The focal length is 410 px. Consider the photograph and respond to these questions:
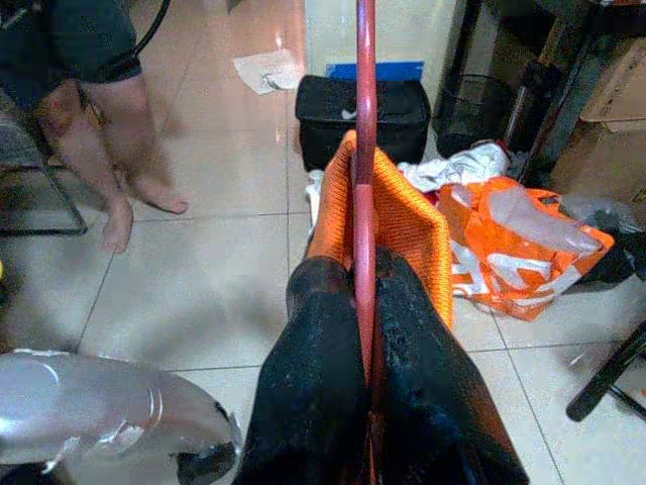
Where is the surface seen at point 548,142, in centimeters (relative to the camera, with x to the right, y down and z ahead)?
(57.2, -23.9, 100.3)

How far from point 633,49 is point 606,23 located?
0.11 m

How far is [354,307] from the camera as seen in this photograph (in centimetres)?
7.3

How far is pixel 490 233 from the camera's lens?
2.954 feet

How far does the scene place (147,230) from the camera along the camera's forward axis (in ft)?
4.57

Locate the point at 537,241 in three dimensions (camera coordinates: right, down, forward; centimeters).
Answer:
(46.1, 0.6, 85.2)

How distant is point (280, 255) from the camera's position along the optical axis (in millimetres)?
1276

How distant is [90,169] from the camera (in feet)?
4.07

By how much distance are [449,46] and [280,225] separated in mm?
930

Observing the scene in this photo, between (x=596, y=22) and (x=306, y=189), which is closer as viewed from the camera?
(x=596, y=22)

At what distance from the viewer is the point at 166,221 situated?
1.42 m

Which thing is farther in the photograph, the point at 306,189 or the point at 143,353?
the point at 306,189

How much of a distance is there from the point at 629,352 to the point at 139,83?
4.772ft

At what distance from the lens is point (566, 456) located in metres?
0.81

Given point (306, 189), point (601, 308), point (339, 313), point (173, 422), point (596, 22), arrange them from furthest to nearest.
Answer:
point (306, 189)
point (601, 308)
point (596, 22)
point (173, 422)
point (339, 313)

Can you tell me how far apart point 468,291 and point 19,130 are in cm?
118.8

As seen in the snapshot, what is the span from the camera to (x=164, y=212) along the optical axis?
1.45 m

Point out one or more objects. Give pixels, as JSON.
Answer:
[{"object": "black bag", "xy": [328, 119]}, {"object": "pink hanger", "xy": [363, 152]}]
